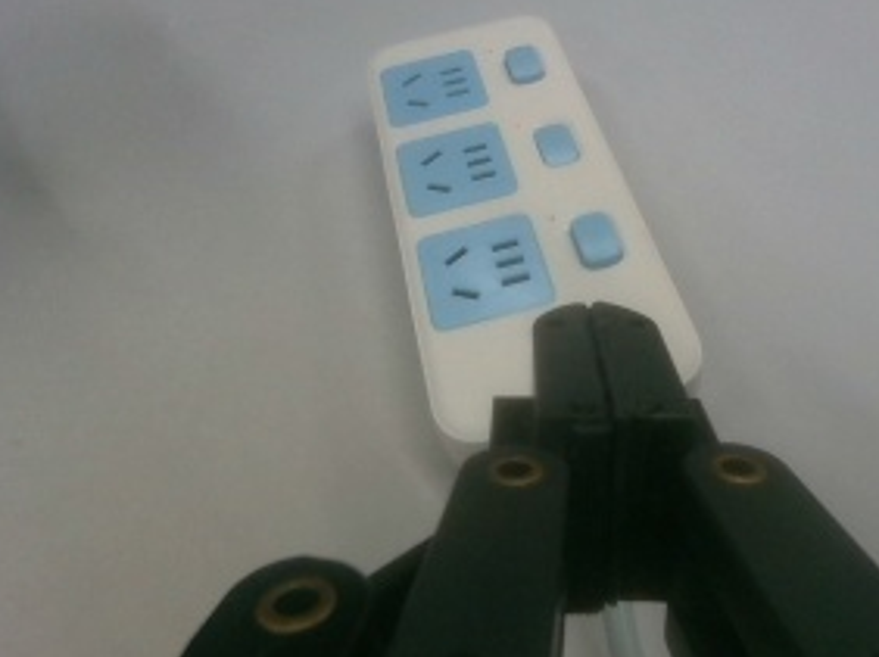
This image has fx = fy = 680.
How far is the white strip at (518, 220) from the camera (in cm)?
20.3
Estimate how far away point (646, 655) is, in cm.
16.5
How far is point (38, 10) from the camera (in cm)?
31.6
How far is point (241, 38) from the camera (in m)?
0.302
